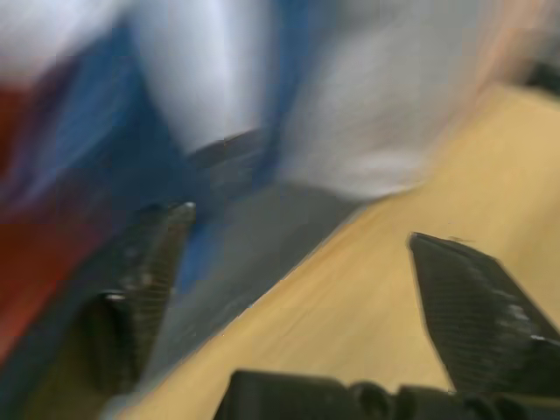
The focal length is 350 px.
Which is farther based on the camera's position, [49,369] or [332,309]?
[332,309]

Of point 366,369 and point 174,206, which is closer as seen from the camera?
point 174,206

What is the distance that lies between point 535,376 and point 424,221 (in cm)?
24.4

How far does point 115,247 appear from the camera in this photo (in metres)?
0.07

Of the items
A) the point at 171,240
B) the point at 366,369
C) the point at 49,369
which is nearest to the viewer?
the point at 49,369

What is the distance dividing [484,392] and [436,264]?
0.03 metres

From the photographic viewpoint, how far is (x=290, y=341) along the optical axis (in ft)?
0.76

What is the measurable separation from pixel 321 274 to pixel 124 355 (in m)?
0.21

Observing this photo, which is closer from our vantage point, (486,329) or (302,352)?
(486,329)

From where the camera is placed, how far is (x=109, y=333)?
0.06m

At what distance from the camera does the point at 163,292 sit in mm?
78

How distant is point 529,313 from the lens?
0.216ft

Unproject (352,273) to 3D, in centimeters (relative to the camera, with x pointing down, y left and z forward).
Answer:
(4.8, -5.7, 26.4)

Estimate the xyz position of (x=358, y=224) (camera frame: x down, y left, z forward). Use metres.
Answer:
(0.012, -0.068, 0.293)

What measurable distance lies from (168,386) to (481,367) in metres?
0.20

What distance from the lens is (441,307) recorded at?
8.7cm

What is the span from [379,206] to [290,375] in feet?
0.86

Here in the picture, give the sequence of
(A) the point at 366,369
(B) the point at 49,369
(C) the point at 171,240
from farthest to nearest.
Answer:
(A) the point at 366,369
(C) the point at 171,240
(B) the point at 49,369

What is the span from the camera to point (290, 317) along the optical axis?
24.4cm

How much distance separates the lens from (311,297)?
25.3 cm

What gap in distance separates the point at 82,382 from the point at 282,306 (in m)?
0.19

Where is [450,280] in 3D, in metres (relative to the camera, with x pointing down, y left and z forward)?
(0.017, -0.042, 0.084)

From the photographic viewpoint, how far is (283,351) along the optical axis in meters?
0.23
